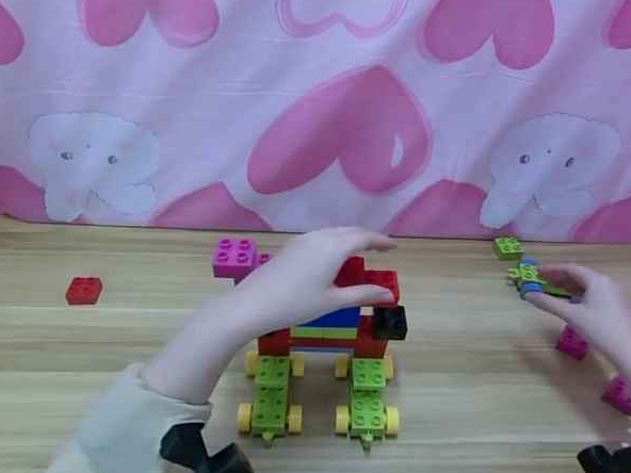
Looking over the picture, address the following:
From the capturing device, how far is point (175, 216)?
28.52 inches

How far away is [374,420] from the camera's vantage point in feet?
1.65

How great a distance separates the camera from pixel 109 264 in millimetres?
677

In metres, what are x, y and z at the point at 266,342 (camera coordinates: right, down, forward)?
(-0.047, 0.115, 0.509)

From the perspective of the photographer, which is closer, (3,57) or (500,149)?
(3,57)

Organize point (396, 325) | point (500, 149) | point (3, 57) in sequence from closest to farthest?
point (396, 325) < point (3, 57) < point (500, 149)

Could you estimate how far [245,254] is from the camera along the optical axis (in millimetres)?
414

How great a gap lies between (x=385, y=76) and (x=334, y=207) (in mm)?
215

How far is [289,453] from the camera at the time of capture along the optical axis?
499 millimetres

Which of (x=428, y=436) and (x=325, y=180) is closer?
(x=428, y=436)

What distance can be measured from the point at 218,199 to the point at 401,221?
0.858ft

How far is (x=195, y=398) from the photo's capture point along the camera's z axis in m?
0.35

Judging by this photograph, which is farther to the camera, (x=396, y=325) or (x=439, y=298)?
(x=439, y=298)

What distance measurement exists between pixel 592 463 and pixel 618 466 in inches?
0.99

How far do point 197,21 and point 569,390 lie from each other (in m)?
0.61

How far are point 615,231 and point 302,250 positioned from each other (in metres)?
0.60

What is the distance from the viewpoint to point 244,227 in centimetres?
72.5

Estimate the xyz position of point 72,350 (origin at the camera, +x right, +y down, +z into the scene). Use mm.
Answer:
(-268, 138, 580)

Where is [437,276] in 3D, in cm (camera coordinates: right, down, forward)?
(16.9, 6.1, 68.8)

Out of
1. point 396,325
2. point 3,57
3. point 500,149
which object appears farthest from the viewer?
point 500,149

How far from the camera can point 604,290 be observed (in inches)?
18.84

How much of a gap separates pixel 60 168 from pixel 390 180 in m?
0.44

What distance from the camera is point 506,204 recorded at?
2.299 feet
